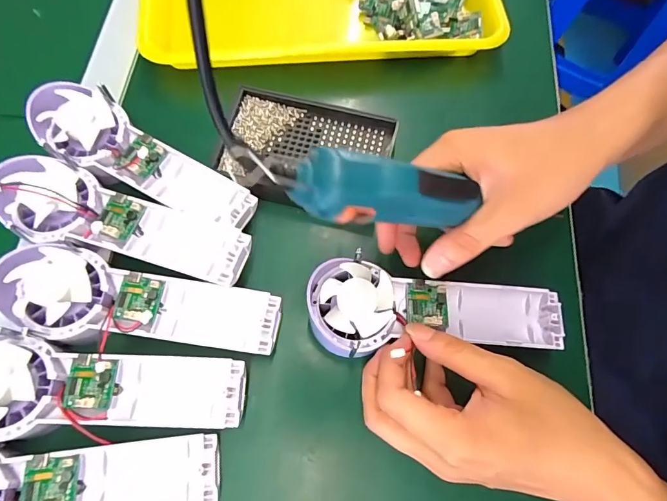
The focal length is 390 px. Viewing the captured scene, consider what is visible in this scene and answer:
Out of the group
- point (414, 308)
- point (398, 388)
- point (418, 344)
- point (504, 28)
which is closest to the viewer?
point (398, 388)

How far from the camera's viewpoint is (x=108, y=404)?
0.783 ft

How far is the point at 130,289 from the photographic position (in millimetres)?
267

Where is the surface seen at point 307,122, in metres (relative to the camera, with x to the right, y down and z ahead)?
(-0.022, -0.108, 0.348)

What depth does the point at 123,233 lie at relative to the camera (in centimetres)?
27.6

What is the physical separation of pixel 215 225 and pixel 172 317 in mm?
71

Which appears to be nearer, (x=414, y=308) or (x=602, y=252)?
(x=414, y=308)

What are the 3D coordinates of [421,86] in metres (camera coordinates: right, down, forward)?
(0.086, -0.156, 0.397)

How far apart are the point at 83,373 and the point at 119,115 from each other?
19.8 cm

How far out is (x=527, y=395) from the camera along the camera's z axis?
21.3 cm

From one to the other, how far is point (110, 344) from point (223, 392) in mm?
82

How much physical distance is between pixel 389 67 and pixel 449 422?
13.01 inches

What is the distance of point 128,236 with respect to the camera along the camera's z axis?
0.276 metres

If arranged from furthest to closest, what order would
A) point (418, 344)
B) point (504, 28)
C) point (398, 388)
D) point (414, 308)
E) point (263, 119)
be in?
1. point (504, 28)
2. point (263, 119)
3. point (414, 308)
4. point (418, 344)
5. point (398, 388)

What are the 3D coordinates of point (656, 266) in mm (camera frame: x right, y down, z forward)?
(249, 14, 307)

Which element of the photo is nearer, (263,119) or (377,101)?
(263,119)

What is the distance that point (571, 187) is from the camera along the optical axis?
235 millimetres

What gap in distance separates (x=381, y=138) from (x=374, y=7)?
5.96 inches

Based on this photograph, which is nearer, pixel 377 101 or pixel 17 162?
pixel 17 162

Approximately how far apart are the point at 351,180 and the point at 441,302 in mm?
126

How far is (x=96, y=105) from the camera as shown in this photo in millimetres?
312

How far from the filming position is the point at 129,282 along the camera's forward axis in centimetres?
26.8

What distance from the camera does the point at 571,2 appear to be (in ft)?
3.547
